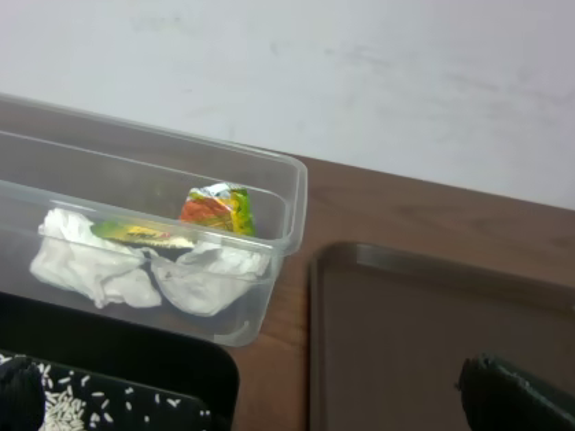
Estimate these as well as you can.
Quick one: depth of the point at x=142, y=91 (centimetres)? 57.9 centimetres
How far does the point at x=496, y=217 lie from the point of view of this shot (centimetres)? 58.6 centimetres
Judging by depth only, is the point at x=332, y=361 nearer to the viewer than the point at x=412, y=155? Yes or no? yes
